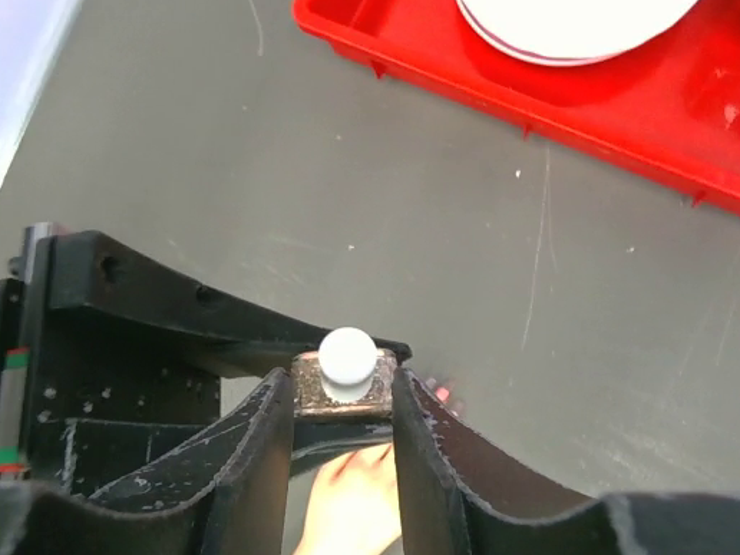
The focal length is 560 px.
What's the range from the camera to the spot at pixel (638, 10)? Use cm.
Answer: I'd say 45.5 cm.
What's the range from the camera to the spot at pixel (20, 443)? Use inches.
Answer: Depth: 5.0 in.
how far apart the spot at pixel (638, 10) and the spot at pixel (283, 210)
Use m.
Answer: 0.341 m or so.
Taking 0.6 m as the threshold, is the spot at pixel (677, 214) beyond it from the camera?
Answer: no
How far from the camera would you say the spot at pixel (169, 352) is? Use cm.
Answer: Depth: 17.8 cm.
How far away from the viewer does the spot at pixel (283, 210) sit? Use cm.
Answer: Close to 54.0 cm.
